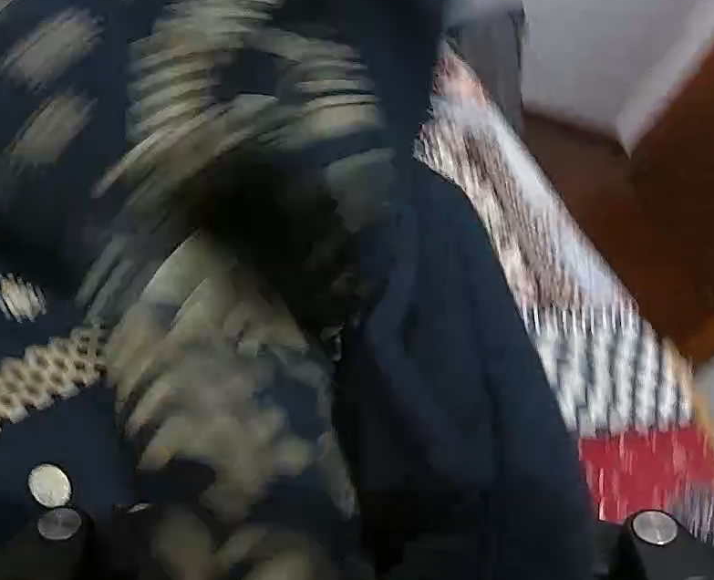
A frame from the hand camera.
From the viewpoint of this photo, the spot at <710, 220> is 1.62 meters away.
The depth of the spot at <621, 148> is 1.97 meters.
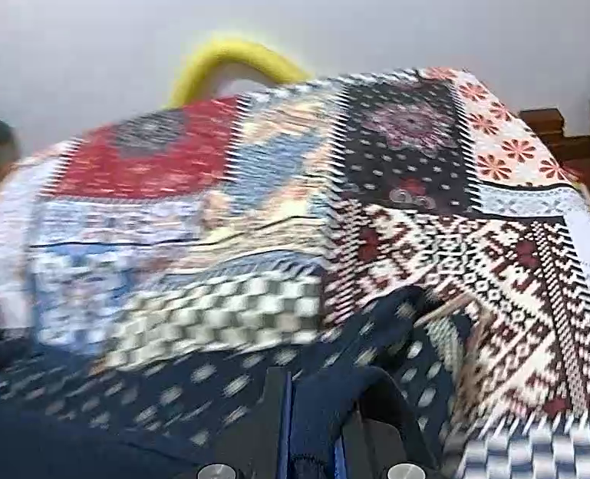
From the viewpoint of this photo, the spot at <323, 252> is 0.40 meters away.
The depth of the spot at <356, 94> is 0.56 meters.
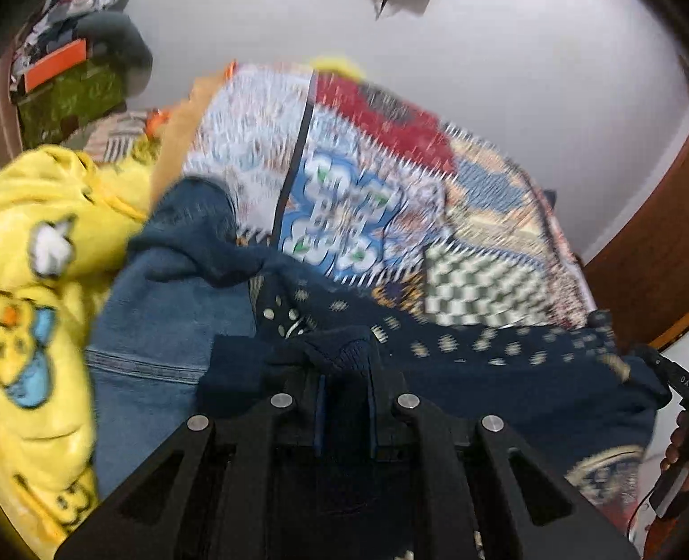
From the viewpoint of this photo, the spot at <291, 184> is 0.24 meters away.
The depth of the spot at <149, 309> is 0.16 meters.
